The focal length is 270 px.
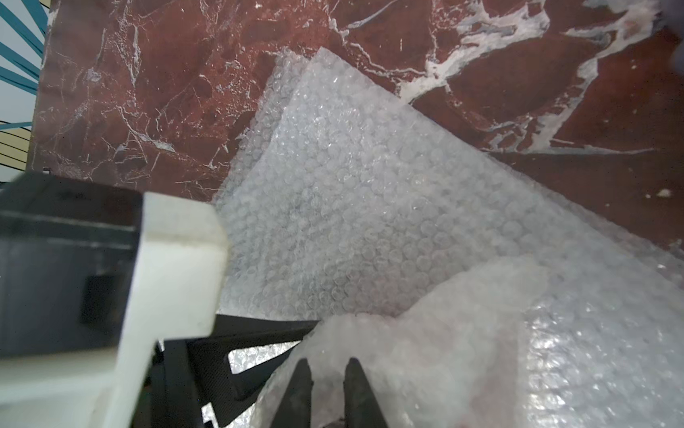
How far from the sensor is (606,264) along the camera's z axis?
15.6cm

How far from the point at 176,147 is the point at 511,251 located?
30.5 cm

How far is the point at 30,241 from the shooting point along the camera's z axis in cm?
4.6

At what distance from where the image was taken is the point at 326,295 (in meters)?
0.204

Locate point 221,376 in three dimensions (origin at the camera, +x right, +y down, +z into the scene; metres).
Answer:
(-0.062, 0.078, 0.136)

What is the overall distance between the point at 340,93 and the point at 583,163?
0.160 meters

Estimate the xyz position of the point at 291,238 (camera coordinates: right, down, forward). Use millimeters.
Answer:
(-42, 18, 217)

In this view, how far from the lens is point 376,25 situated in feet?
0.689

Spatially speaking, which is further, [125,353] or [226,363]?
[226,363]

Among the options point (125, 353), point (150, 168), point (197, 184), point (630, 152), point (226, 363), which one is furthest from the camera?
point (150, 168)

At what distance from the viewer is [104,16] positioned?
33.1 centimetres

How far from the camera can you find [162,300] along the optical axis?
0.061m

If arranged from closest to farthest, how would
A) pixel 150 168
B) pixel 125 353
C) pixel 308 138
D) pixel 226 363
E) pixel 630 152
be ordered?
pixel 125 353 < pixel 226 363 < pixel 630 152 < pixel 308 138 < pixel 150 168

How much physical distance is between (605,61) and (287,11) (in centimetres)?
22.6

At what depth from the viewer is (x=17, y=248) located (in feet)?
0.150

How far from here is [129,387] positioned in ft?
0.205

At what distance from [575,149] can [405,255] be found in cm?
11.2

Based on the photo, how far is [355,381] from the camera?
8.1 cm

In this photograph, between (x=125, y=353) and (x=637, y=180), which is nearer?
(x=125, y=353)

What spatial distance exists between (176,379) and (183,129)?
24.1 centimetres

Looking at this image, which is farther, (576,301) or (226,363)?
(576,301)

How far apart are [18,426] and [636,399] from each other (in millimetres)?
251

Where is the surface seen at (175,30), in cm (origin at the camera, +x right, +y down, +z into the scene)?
(-18.0, -18.4, 28.5)
